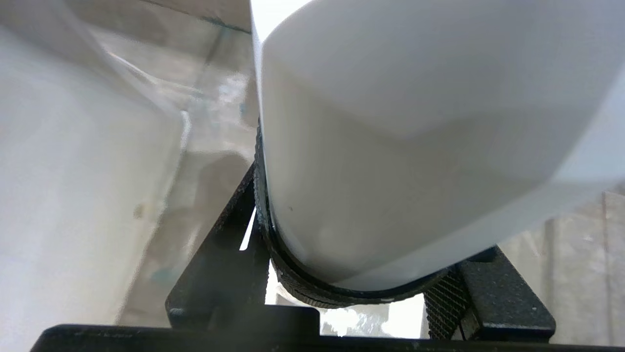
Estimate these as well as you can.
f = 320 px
quick check: the point at <169, 234> or the point at <143, 92> closer to cam?
Answer:
point at <169, 234>
quick check: the point at <161, 14> or the point at <141, 142> closer to cam?
Answer:
point at <141, 142>
quick check: the point at <333, 325> or the point at <593, 236> closer to cam?
Answer:
point at <333, 325>
